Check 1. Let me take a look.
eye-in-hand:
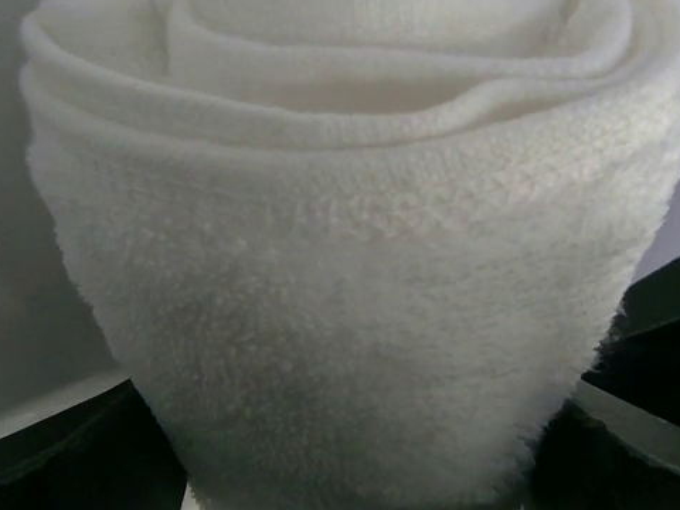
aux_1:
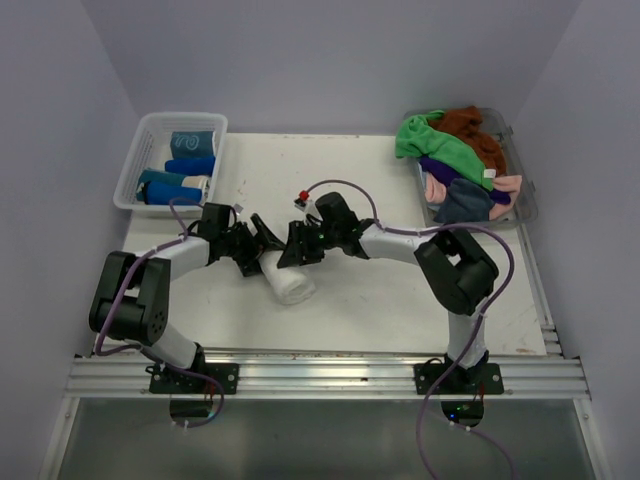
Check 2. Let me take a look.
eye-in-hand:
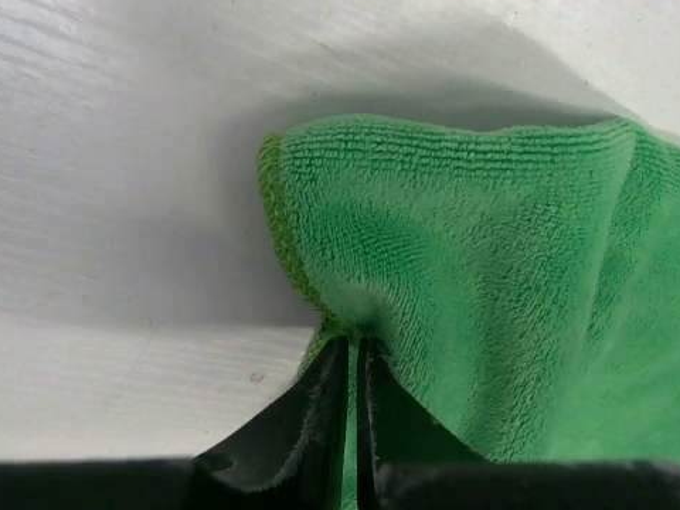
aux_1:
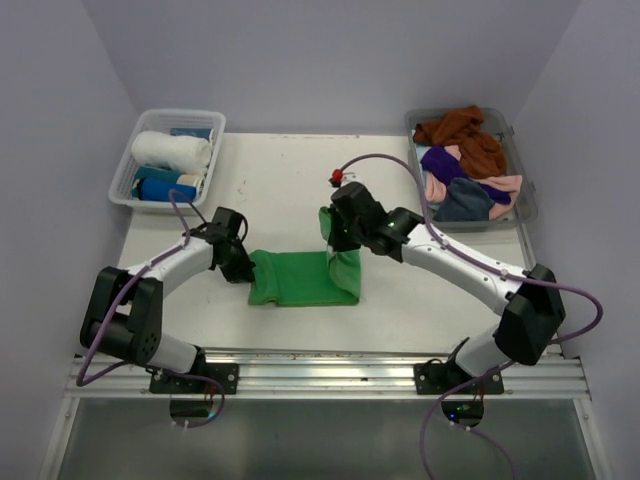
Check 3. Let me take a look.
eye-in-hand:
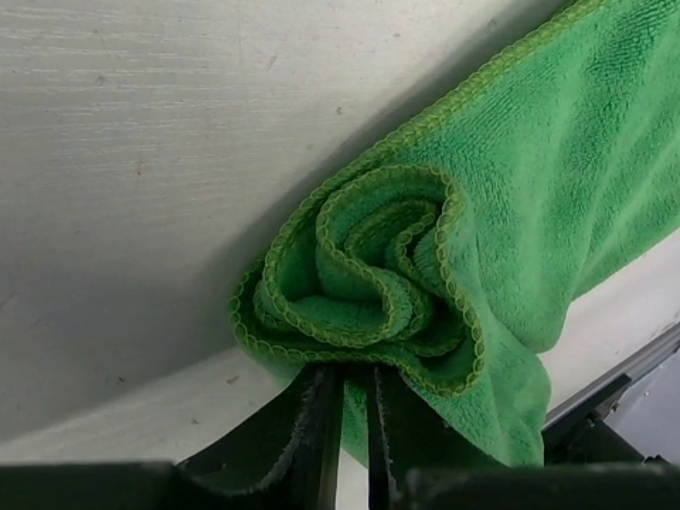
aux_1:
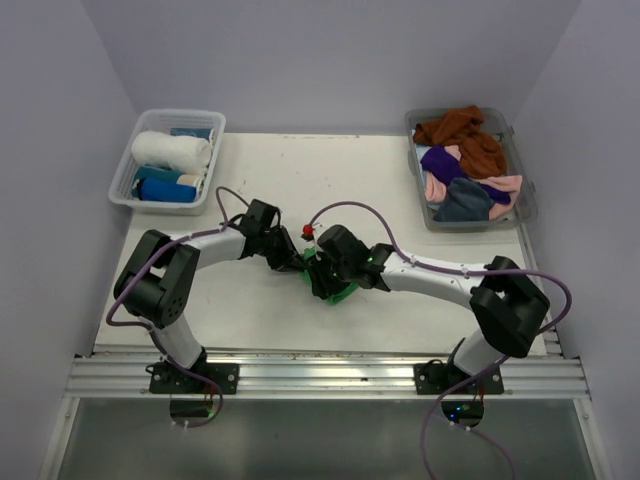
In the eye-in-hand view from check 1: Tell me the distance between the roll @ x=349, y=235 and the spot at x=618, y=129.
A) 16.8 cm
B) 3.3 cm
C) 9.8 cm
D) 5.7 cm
B
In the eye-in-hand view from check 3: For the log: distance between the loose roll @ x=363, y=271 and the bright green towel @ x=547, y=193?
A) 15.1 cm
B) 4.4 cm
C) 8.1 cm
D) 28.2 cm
C
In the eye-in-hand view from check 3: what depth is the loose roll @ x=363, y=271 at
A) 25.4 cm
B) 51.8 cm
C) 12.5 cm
C
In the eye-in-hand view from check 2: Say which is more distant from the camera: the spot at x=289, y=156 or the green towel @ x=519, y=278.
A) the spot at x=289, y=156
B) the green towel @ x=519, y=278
B
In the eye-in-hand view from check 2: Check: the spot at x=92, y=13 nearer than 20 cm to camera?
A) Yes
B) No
A
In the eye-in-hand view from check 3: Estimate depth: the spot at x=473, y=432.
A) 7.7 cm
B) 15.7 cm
B
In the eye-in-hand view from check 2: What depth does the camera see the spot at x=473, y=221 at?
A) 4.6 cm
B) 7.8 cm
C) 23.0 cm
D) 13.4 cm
D
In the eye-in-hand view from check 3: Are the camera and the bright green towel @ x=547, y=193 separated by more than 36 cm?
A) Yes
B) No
B
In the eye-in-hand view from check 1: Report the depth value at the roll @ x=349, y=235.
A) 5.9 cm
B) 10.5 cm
A
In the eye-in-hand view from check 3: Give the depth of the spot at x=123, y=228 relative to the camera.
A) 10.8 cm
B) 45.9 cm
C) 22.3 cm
A
